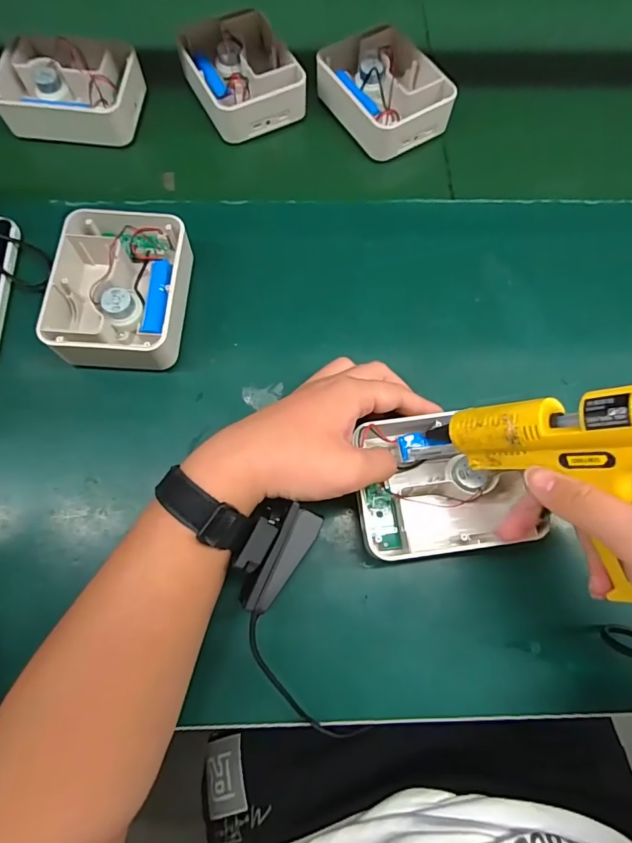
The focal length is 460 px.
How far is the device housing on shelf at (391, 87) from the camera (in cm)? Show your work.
Endpoints: (341, 40), (428, 141)
Real size ≈ 14.0 cm
Size in the image = sqrt((428 - 341)^2 + (141 - 40)^2) = 133 px
Distance from the camera = focal length * real size / size in the image = 460 * 14.0 / 133 = 48.4 cm
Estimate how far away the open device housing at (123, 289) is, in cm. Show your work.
Endpoints: (114, 210), (114, 368)
Real size ≈ 13.2 cm
Size in the image = 368 - 210 = 158 px
Distance from the camera = focal length * real size / size in the image = 460 * 13.2 / 158 = 38.4 cm
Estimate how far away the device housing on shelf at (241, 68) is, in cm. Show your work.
Endpoints: (223, 16), (267, 133)
Real size ≈ 13.1 cm
Size in the image = sqrt((267 - 223)^2 + (133 - 16)^2) = 125 px
Distance from the camera = focal length * real size / size in the image = 460 * 13.1 / 125 = 48.2 cm
